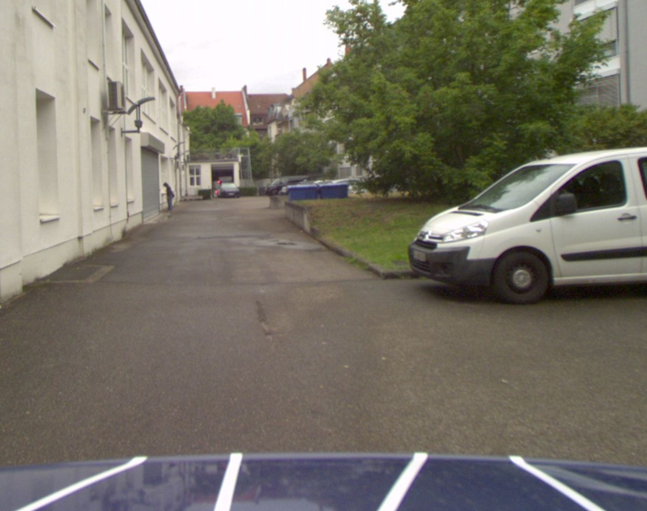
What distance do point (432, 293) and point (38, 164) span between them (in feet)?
24.1

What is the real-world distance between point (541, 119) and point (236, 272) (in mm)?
9261

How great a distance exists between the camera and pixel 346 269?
35.9ft

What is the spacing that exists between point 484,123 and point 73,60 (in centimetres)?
1054

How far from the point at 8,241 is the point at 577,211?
8.06 metres

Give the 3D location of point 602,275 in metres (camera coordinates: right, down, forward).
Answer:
(3.22, 0.19, 7.24)

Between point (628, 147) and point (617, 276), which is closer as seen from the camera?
point (617, 276)

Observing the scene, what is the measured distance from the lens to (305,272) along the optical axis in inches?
413

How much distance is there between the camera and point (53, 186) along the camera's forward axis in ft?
31.5

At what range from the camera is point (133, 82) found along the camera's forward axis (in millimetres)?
19791

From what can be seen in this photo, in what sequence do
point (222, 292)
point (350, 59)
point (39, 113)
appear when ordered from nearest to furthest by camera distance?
point (222, 292)
point (39, 113)
point (350, 59)

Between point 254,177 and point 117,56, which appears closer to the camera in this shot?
point 117,56

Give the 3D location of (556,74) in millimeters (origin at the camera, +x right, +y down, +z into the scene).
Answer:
(5525, -4466, 13960)

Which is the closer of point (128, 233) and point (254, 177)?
point (128, 233)

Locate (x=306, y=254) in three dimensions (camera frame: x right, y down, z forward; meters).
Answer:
(-0.55, -0.05, 13.37)

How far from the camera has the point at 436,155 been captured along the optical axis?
16.5 metres

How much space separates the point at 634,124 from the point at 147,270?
18.1 m

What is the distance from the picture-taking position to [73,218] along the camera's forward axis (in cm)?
1076

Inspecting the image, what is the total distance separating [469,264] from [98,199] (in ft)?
33.1

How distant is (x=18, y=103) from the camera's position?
770 cm

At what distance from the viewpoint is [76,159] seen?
35.7 ft

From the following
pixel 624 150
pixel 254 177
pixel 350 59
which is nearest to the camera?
pixel 350 59

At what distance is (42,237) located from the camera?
878cm
